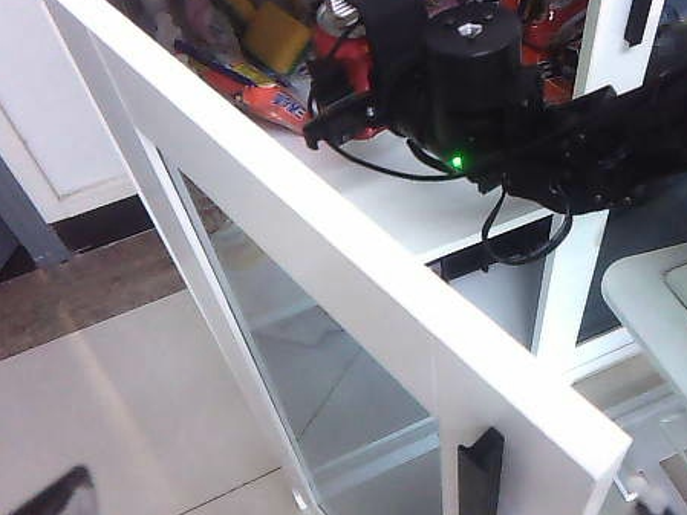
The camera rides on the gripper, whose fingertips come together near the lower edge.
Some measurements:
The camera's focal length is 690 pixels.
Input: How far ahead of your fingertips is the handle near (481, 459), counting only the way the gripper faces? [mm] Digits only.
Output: 96
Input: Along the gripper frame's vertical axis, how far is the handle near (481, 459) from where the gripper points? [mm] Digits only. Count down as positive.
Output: 98
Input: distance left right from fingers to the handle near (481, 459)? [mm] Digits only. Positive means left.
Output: -26
